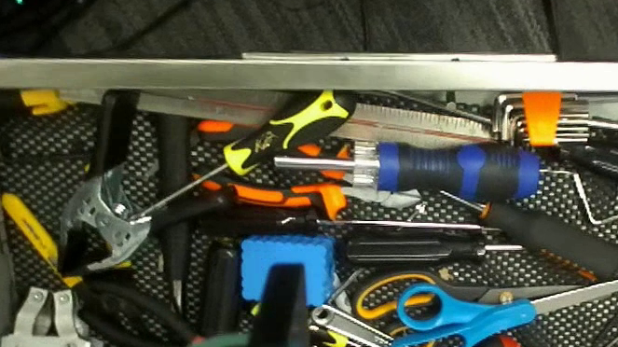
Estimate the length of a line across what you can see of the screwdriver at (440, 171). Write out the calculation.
Physical size ≈ 18.4 cm
Opposite edges: (289, 168), (539, 173)
Size in the image = √((539 - 289)² + (173 - 168)²) = 250 px
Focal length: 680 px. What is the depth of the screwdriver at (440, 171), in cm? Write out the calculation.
Distance = focal length × physical size / size in the image = 680 × 18.4 / 250 = 50.0 cm
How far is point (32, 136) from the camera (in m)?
0.51
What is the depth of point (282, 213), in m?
0.52
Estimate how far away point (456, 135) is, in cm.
49.8
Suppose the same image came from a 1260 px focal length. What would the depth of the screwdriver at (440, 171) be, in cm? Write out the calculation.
Distance = focal length × physical size / size in the image = 1260 × 18.4 / 250 = 92.7 cm
